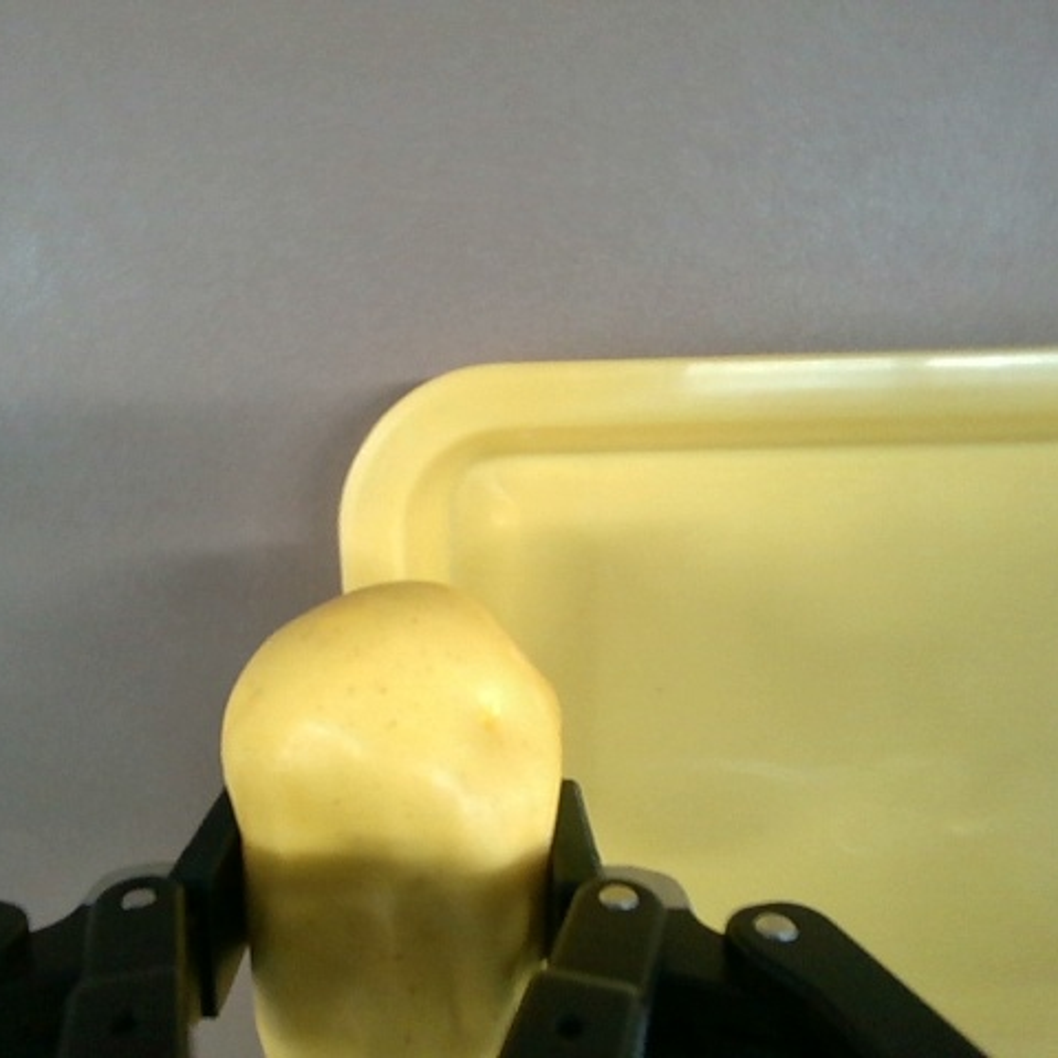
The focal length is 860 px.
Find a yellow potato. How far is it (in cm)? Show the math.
Location: (393, 732)
Edges: (239, 819), (552, 819)
Size in the image = 552 - 239 = 313 px
Real size ≈ 4.6 cm
Depth = focal length · real size / size in the image = 860 · 4.6 / 313 = 12.6 cm
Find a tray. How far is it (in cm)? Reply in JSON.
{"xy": [829, 596], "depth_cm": 22.0}
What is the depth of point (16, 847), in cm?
24.5
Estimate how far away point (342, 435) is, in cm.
21.6
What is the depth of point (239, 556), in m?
0.224
